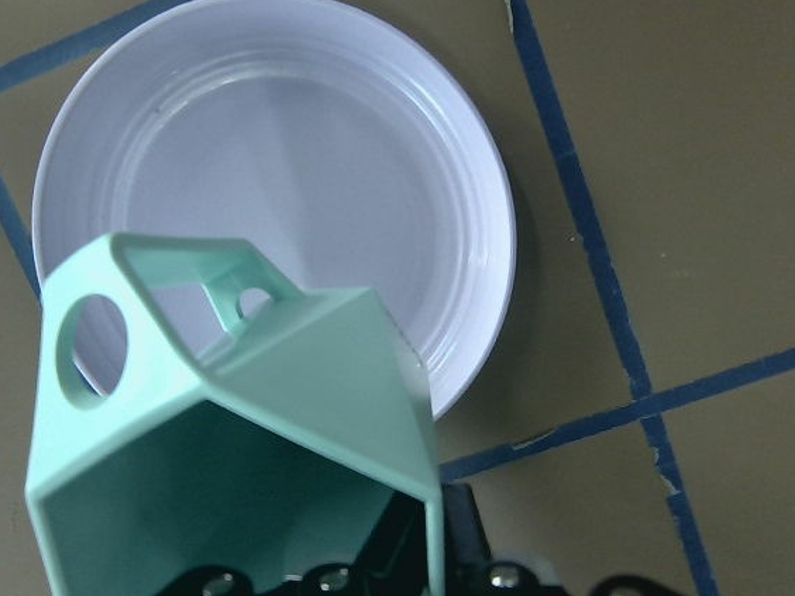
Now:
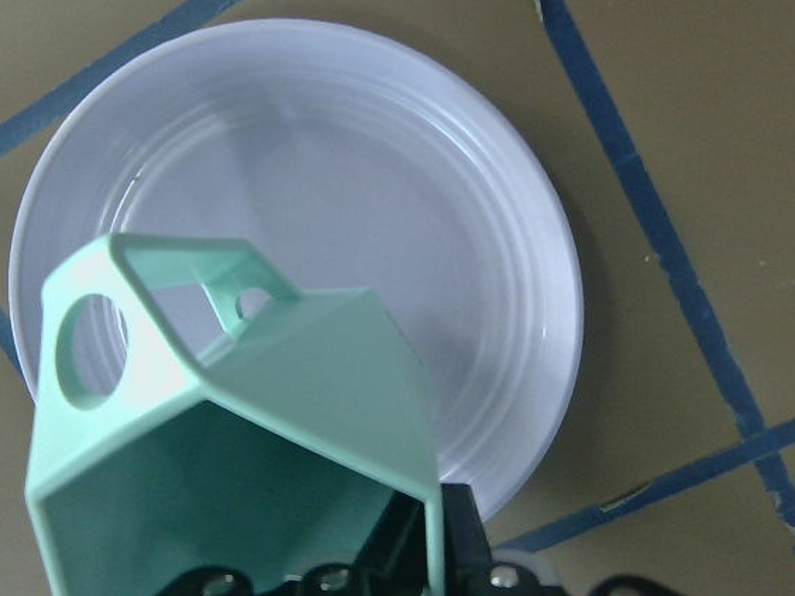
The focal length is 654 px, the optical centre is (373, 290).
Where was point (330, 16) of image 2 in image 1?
[342, 0]
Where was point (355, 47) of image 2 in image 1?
[360, 27]
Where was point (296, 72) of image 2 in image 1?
[308, 41]
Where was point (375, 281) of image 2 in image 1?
[349, 228]
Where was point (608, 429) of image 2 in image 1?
[524, 379]
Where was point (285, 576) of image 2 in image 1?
moved
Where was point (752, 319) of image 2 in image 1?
[650, 300]
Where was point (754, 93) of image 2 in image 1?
[672, 116]
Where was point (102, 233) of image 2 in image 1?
[121, 153]
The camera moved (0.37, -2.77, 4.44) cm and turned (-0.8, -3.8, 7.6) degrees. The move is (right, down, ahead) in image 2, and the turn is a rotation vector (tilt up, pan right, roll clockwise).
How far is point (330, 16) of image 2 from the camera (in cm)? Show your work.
In image 1: (342, 0)
Lens distortion: small
Without the rotation = (342, 0) rotated by (0.8, 3.8, -7.6) degrees = (346, -6)
Shift in y = -6 - 16 = -22 px
Pixels from centre = -6 - 290 = -296 px
Depth = (focal length * move down - pixels from centre * move ahead) / shift = (654 * (-2.77) - (-296) * 4.44) / (-22) = (-1811.58 - (-1314.24)) / (-22) = -497.34 / (-22) = 22.6 cm
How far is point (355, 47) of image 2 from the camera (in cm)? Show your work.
In image 1: (360, 27)
Lens distortion: small
Without the rotation = (360, 27) rotated by (0.8, 3.8, -7.6) degrees = (368, 18)
Shift in y = 18 - 47 = -29 px
Pixels from centre = 18 - 290 = -272 px
Depth = (focal length * move down - pixels from centre * move ahead) / shift = (654 * (-2.77) - (-272) * 4.44) / (-29) = (-1811.58 - (-1207.68)) / (-29) = -603.9 / (-29) = 20.8 cm
